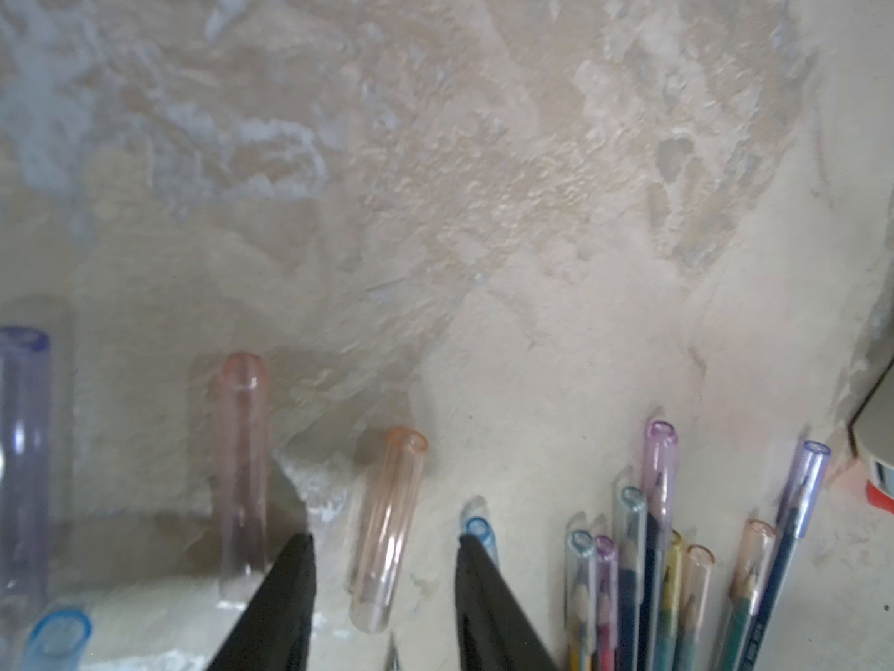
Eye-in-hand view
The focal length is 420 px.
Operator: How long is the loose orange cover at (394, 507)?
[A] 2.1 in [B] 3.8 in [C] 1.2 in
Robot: [A]
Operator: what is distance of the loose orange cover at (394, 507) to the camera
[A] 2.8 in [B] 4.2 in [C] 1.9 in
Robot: [B]
